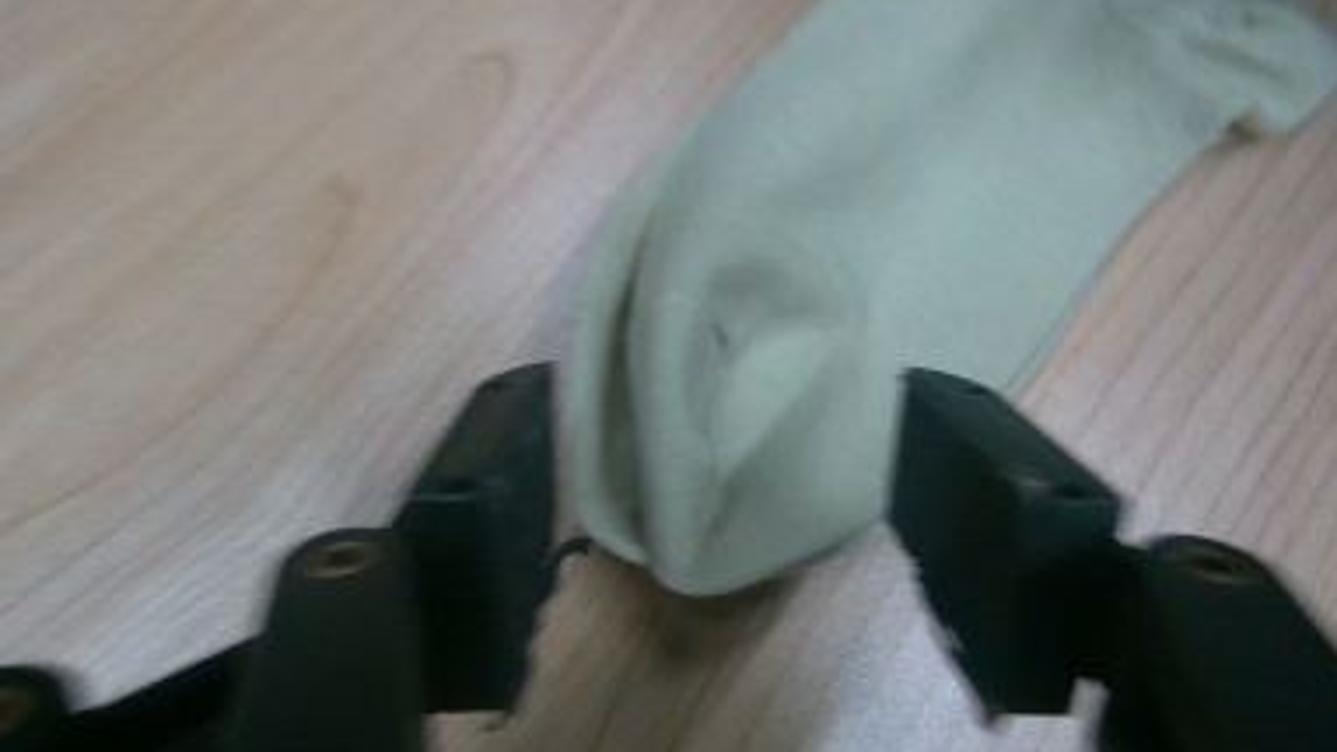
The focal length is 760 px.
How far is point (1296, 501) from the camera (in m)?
0.135
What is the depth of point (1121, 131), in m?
0.158
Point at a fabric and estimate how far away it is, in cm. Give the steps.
Position in the image: (873, 229)
Opposite edges: (760, 71), (1033, 362)
Apparent span = sqrt((1033 - 760)^2 + (362 - 71)^2) = 399 px
True span ≈ 7.4 cm
Depth = focal length * true span / apparent span = 760 * 7.4 / 399 = 14.1 cm
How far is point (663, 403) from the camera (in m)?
0.098
